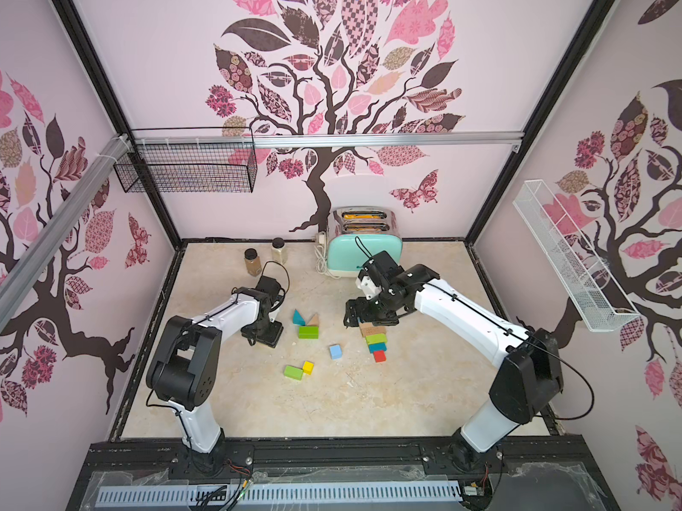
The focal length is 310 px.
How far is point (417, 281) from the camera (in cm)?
59.0
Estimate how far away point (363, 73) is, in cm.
82.5
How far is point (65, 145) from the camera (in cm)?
71.2
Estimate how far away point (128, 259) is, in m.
0.96
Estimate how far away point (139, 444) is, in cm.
81.7
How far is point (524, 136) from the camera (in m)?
0.93
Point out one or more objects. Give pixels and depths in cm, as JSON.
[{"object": "teal block", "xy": [373, 348], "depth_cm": 94.5}, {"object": "green block", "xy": [296, 373], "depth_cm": 88.6}, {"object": "white wire shelf", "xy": [604, 308], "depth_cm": 66.0}, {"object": "black wire basket", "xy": [140, 170], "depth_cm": 98.5}, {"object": "white toaster power cable", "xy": [320, 246], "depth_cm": 110.1}, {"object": "black base rail", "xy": [548, 463], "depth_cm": 74.6}]
